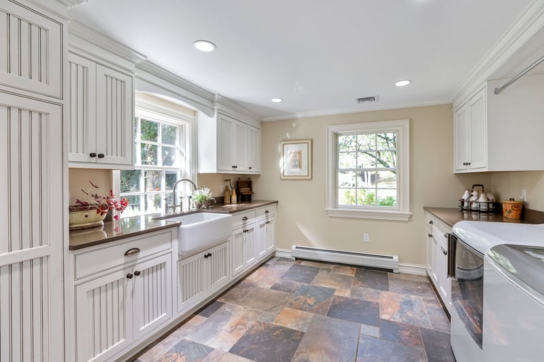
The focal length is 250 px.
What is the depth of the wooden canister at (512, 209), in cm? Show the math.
Edge pixels: (512, 198), (512, 219)
Real size ~ 19.2 cm
Size in pixels = 219 - 198 = 21 px
Distance from the camera = focal length * real size / size in pixels = 250 * 19.2 / 21 = 228.6 cm
